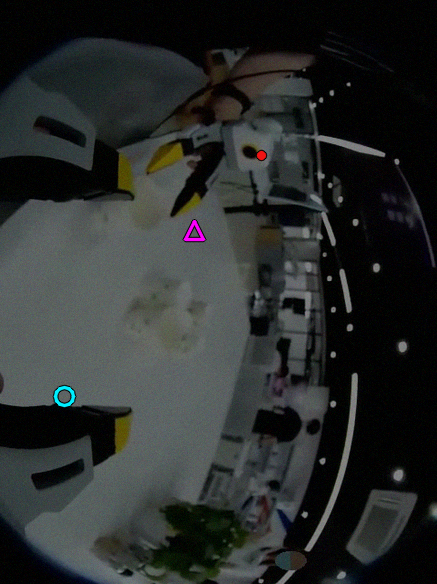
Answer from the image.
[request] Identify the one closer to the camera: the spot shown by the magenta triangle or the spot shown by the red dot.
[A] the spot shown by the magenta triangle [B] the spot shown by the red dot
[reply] B
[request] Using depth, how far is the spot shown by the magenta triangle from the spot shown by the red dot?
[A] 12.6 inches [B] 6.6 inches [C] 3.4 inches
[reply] A
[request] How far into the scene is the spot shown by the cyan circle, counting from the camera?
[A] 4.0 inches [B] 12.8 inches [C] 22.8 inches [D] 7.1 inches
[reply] D
